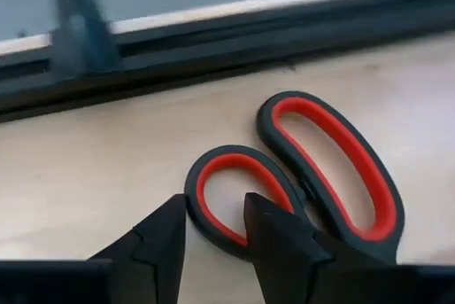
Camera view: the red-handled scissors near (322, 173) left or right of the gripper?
right
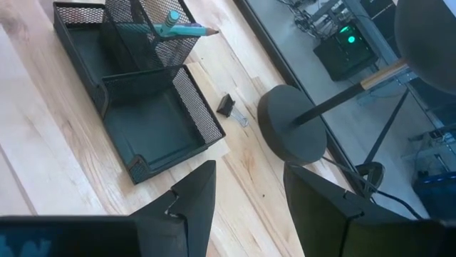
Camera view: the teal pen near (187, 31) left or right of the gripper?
left
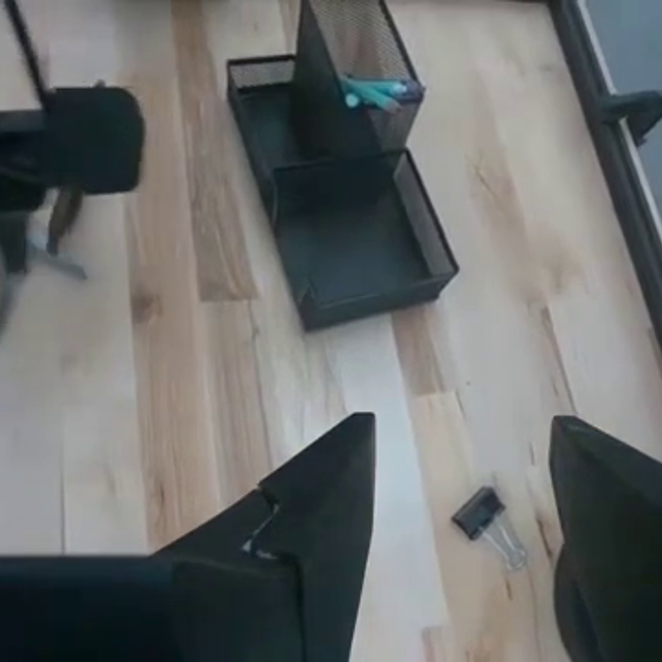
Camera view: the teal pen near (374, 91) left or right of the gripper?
left
